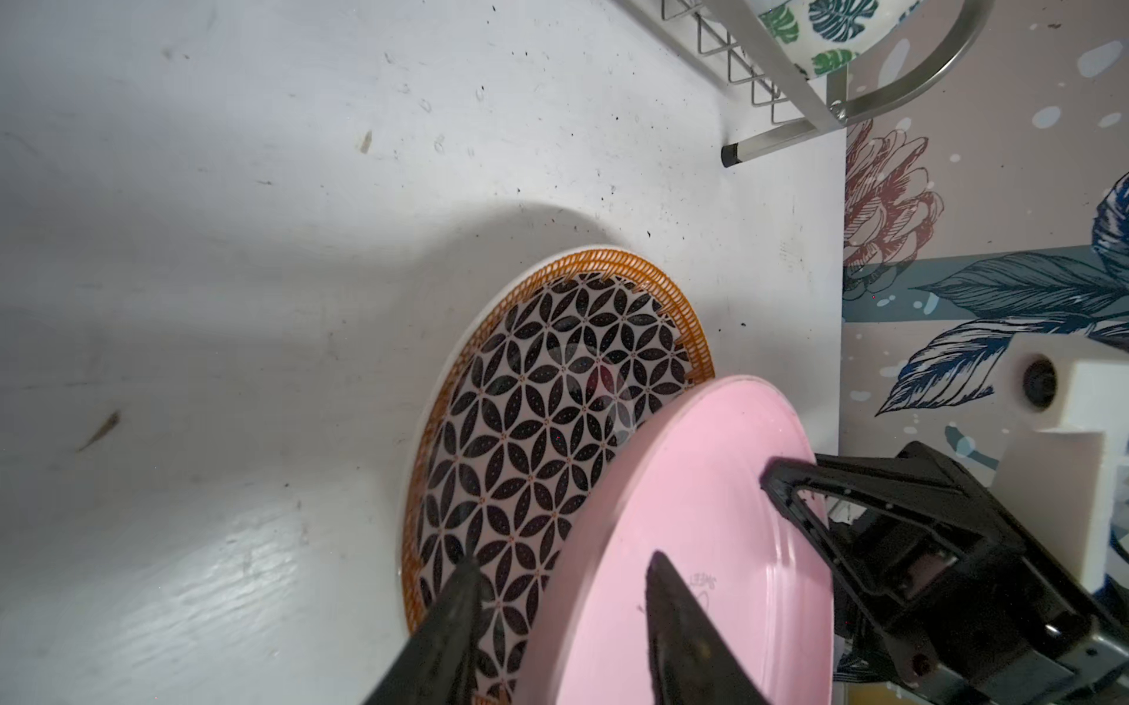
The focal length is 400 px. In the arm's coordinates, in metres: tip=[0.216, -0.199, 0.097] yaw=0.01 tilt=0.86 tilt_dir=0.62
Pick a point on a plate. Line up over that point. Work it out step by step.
Plate: pixel (684, 503)
Where the gripper would land: (559, 573)
Gap right in the image ≈ 0.084 m
Gap up in the image ≈ -0.012 m (measured in the arm's xy plane; from this camera angle, the point appears above the landing spot)
Image right, in the arm's axes = (cos(yaw), sin(yaw)) = (cos(0.01), sin(0.01)) = (1.000, 0.010)
Image up, in the arm's axes = (-sin(yaw), cos(yaw)) = (-0.010, 1.000)
Move = gap right · image right + gap up · image up = 0.084 · (1.000, 0.010) + (-0.012) · (-0.010, 1.000) = (0.084, -0.011) m
New position = tip + move = (0.216, -0.199) + (0.084, -0.011) = (0.300, -0.210) m
Distance to move = √(0.084² + (-0.011)²) = 0.085 m
Lined up to begin with (within 0.02 m)? 0.085 ≥ 0.02, so no
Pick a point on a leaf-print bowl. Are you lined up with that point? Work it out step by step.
Leaf-print bowl: pixel (585, 348)
Where the gripper would land: (559, 573)
Gap right in the image ≈ 0.091 m
Gap up in the image ≈ 0.046 m
Image right, in the arm's axes = (cos(yaw), sin(yaw)) = (cos(0.01), sin(0.01)) = (1.000, 0.010)
Image up, in the arm's axes = (-sin(yaw), cos(yaw)) = (-0.010, 1.000)
Move = gap right · image right + gap up · image up = 0.091 · (1.000, 0.010) + 0.046 · (-0.010, 1.000) = (0.091, 0.047) m
New position = tip + move = (0.216, -0.199) + (0.091, 0.047) = (0.307, -0.152) m
Distance to move = √(0.091² + 0.047²) = 0.102 m
Lined up (within 0.02 m)? 0.102 ≥ 0.02, so no
